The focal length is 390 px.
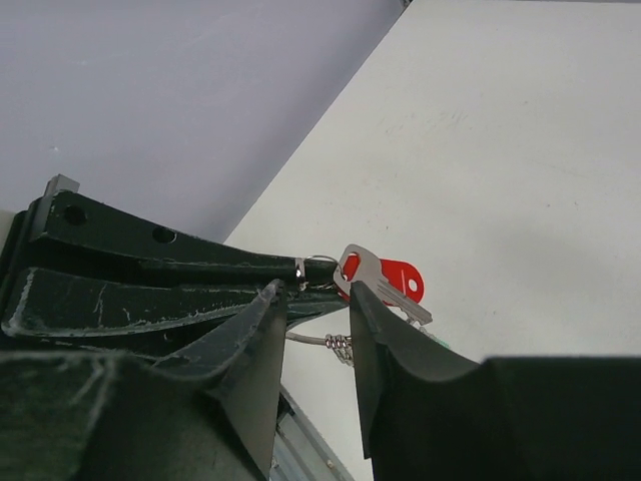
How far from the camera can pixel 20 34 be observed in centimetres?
50.2

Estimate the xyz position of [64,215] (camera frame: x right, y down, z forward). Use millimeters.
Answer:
(-95, -10, 143)

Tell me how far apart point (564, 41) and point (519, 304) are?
1.286 feet

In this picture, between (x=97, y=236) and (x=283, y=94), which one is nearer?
(x=97, y=236)

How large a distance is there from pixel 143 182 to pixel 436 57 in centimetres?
55.7

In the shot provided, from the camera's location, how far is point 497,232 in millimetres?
482

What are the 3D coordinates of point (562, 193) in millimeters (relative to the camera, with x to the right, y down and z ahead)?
(286, -59, 460)

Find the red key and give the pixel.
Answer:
(403, 274)

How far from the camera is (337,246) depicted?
0.612m

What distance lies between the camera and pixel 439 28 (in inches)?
27.66

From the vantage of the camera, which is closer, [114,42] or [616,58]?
[616,58]

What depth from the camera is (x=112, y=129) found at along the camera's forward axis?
24.29 inches

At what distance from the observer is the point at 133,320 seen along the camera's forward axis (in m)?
0.143

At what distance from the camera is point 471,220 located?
20.02 inches

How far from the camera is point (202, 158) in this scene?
28.74 inches

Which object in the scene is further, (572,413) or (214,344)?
(214,344)

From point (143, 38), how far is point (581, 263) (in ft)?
2.179

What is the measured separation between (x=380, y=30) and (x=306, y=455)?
80.8cm
